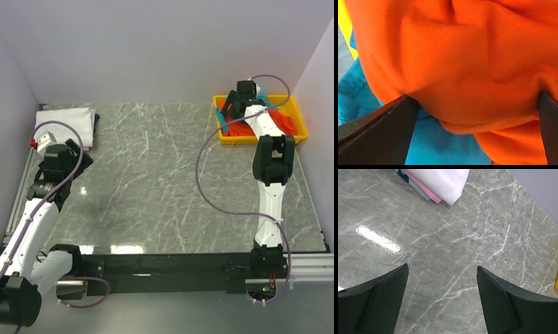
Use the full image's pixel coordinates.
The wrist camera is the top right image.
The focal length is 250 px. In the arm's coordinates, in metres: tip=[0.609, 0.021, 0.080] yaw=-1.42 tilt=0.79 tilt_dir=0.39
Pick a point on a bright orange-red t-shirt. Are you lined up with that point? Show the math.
Bright orange-red t-shirt: pixel (486, 31)
Where the gripper would land if lowered vertically: (476, 98)
Gap right in the image ≈ 0.010 m
Gap up in the image ≈ 0.040 m
Image right, in the arm's axes = (cos(yaw), sin(yaw)) = (cos(-1.42), sin(-1.42)) = (0.150, -0.989)
Image up, in the arm's axes = (-sin(yaw), cos(yaw)) = (0.989, 0.150)
Move = gap right · image right + gap up · image up = 0.010 · (0.150, -0.989) + 0.040 · (0.989, 0.150) = (0.041, -0.004) m
Target = tip + move = (0.609, 0.021) + (0.041, -0.004) = (0.650, 0.017) m
Length of the move = √(0.041² + (-0.004)²) = 0.041 m
Lined up (within 0.02 m)? 0.041 ≥ 0.02, so no
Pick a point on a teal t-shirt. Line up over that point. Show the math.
Teal t-shirt: pixel (442, 151)
Where the gripper would land if lowered vertically: (476, 98)
Gap right in the image ≈ -0.019 m
Gap up in the image ≈ -0.032 m
Image right, in the arm's axes = (cos(yaw), sin(yaw)) = (cos(-1.42), sin(-1.42)) = (0.150, -0.989)
Image up, in the arm's axes = (-sin(yaw), cos(yaw)) = (0.989, 0.150)
Move = gap right · image right + gap up · image up = -0.019 · (0.150, -0.989) + (-0.032) · (0.989, 0.150) = (-0.034, 0.014) m
Target = tip + move = (0.609, 0.021) + (-0.034, 0.014) = (0.575, 0.035) m
Length of the move = √((-0.034)² + 0.014²) = 0.037 m
Lined up already (within 0.02 m)? 0.037 ≥ 0.02, so no
